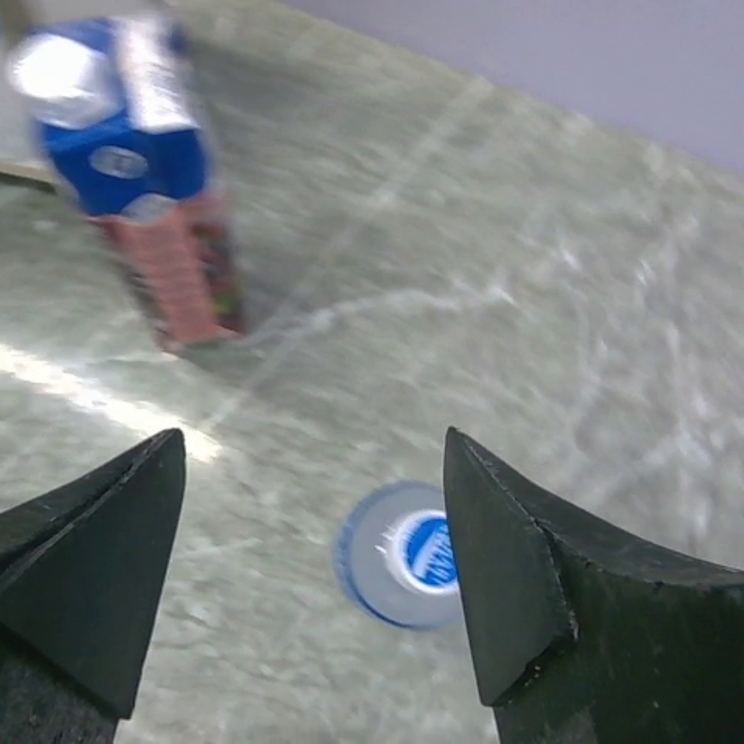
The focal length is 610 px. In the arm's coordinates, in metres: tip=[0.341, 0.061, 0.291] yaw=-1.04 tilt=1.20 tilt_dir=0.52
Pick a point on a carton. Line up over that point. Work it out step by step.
Carton: pixel (101, 84)
Spot straight below the gripper: (315, 525)
Offset right in the picture ≈ -0.088 m
Offset up in the picture ≈ 0.155 m
Picture right, in the arm's axes = (cos(yaw), sin(yaw)) = (cos(-1.04), sin(-1.04)) = (0.506, -0.862)
Picture up, in the arm's axes = (-sin(yaw), cos(yaw)) = (0.862, 0.506)
Move = offset right × picture right + offset up × picture up = -0.088 × (0.506, -0.862) + 0.155 × (0.862, 0.506) = (0.089, 0.154) m
Target = tip + move = (0.341, 0.061) + (0.089, 0.154) = (0.430, 0.215) m
Distance to move = √(0.089² + 0.154²) = 0.178 m
Lined up before the move (within 0.02 m)? 0.178 ≥ 0.02, so no
